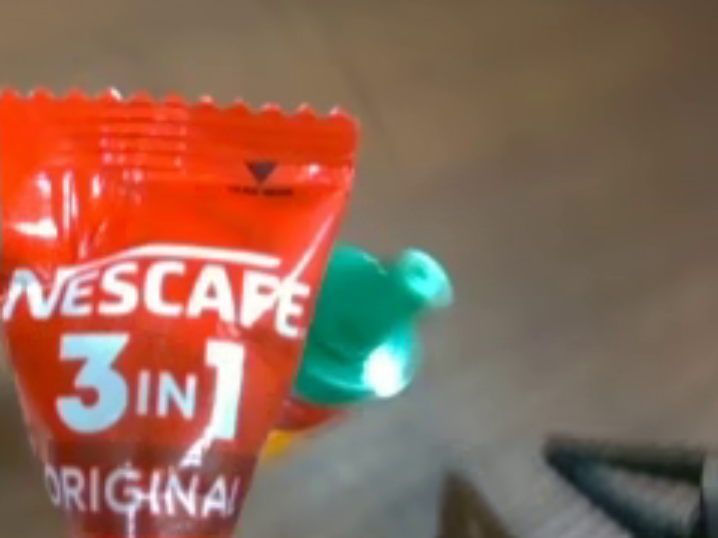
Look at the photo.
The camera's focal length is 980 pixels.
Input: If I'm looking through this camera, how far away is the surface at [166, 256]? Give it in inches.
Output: 3.6 inches
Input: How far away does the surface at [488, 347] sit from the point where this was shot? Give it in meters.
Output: 0.477 meters
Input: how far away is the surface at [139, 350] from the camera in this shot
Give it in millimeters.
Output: 89 millimeters
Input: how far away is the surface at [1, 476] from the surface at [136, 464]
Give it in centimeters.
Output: 27.1 centimeters
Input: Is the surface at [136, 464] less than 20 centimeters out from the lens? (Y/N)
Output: Y
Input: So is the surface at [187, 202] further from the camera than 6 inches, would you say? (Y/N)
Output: N
